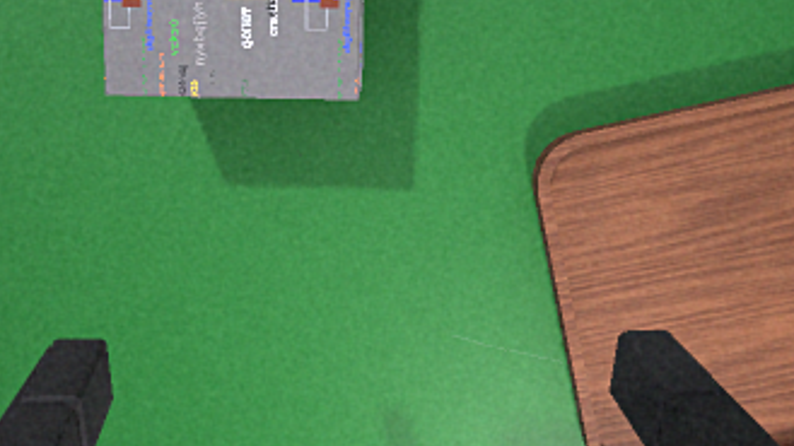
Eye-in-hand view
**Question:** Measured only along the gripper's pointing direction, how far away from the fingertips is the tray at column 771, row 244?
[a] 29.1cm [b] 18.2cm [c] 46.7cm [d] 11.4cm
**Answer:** b

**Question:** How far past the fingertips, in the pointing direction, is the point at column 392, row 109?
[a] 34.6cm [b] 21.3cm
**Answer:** b

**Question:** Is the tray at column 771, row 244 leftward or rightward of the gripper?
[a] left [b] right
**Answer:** b

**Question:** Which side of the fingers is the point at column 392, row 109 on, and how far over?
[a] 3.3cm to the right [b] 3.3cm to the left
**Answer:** a

